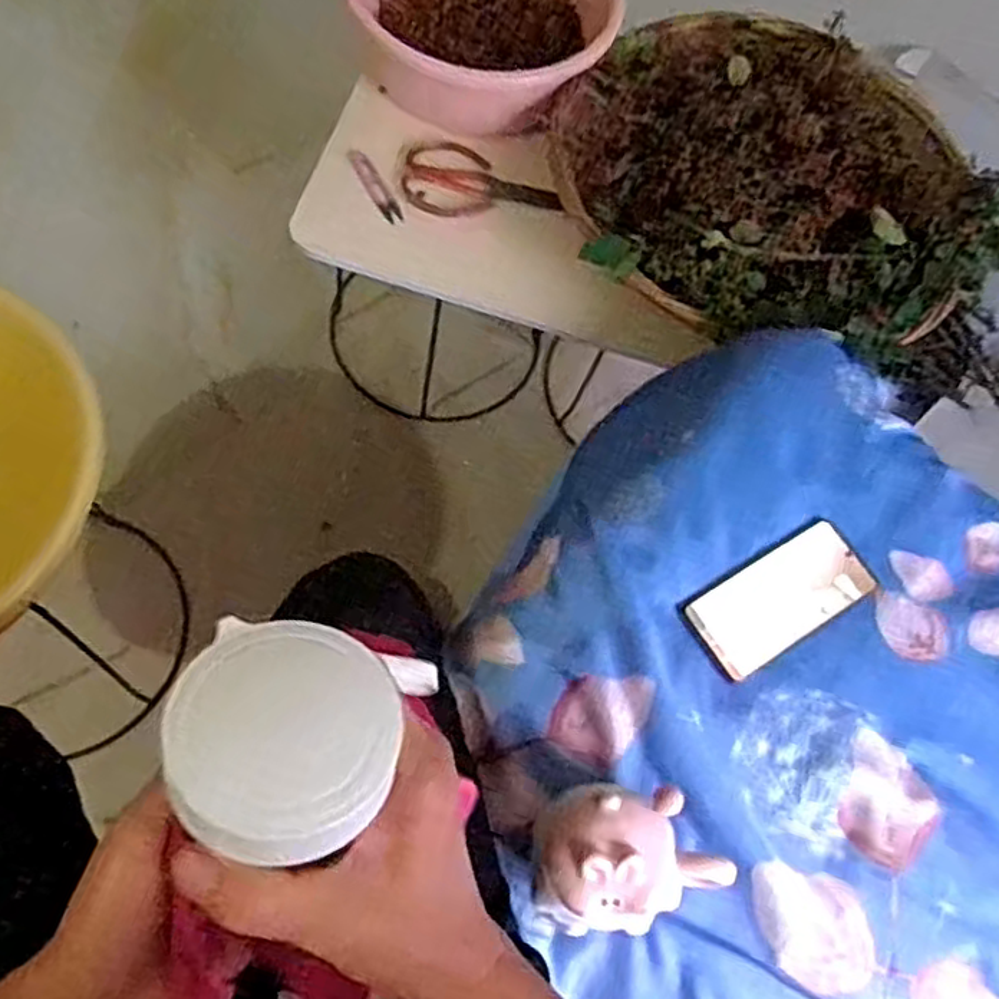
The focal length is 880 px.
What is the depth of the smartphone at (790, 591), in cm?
73.0
